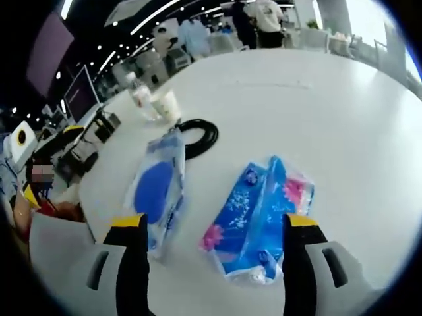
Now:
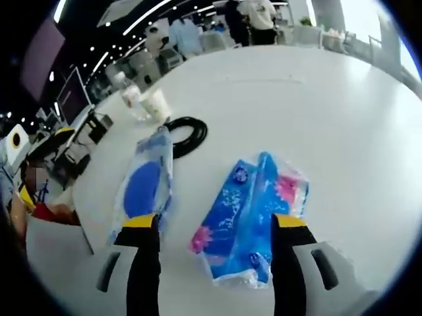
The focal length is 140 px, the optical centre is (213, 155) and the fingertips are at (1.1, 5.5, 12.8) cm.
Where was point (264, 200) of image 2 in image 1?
[273, 201]
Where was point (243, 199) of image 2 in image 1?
[253, 199]
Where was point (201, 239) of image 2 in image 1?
[212, 237]
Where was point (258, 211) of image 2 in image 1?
[267, 211]
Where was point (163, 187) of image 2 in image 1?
[174, 187]
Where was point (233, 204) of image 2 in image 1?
[243, 204]
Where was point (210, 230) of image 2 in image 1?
[221, 228]
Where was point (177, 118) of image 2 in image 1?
[188, 120]
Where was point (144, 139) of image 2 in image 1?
[156, 139]
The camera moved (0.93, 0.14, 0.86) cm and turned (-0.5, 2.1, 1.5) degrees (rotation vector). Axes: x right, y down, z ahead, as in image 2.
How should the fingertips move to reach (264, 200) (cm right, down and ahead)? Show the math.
Same point in image 1: (273, 201)
Lens distortion: small
With the camera's turn undone = (273, 201) rotated by (0.5, -2.1, -1.5) degrees = (268, 197)
Parallax in x = 268 - 264 = 4 px, too small to triangulate
Depth by eye ~ 13.4 cm
Right of the camera ~ 5.3 cm
Down from the camera ~ 4.7 cm
From the fingertips = (right, down, depth) - fingertips = (5.3, 4.7, 13.4) - (1.1, 5.5, 12.8) = (4.2, -0.8, 0.6) cm
If I closed now, would that point be between the fingertips? maybe
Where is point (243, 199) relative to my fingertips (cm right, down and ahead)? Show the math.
Same point in image 1: (253, 199)
Lens distortion: small
With the camera's turn undone = (253, 199) rotated by (0.5, -2.1, -1.5) degrees = (249, 196)
Parallax in x = 249 - 243 = 6 px, too small to triangulate
Depth by eye ~ 15.1 cm
Right of the camera ~ 3.4 cm
Down from the camera ~ 5.0 cm
From the fingertips = (right, down, depth) - fingertips = (3.4, 5.0, 15.1) - (1.1, 5.5, 12.8) = (2.3, -0.5, 2.3) cm
If I closed now, would that point be between the fingertips? no
